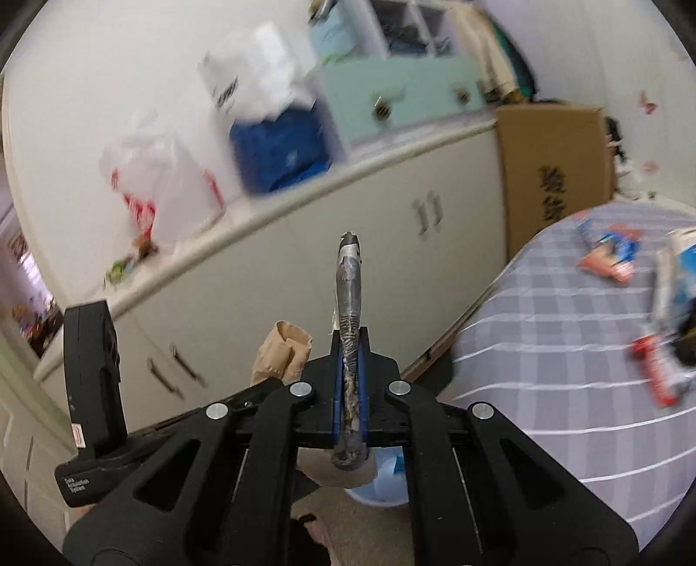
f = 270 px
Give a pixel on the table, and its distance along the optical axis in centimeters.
(544, 348), 15.5 centimeters
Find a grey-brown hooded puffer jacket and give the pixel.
I don't see a grey-brown hooded puffer jacket.
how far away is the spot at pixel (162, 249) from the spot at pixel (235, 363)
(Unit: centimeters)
32.4 centimeters
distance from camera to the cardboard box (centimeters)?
73.1 centimeters
